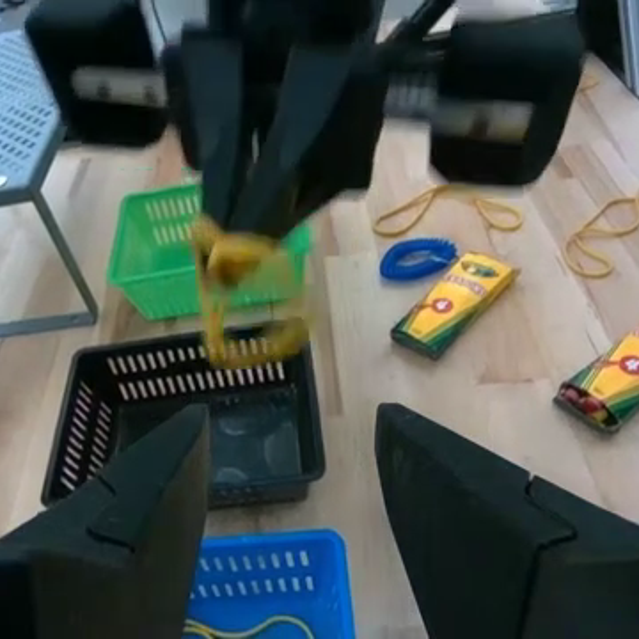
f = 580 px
(1) If you covered the half of the photo that doesn't show the part of the green tray at 157,213, which half would stay visible, right or left?
Solution: left
(2) Tapping the black tray at 137,380 on its right edge sends it which way, away from the centre or toward the centre of the image?
Solution: away from the centre
(3) If someone accidentally deleted half the image and the part of the green tray at 157,213 survived, which half went, right or left?
Solution: right
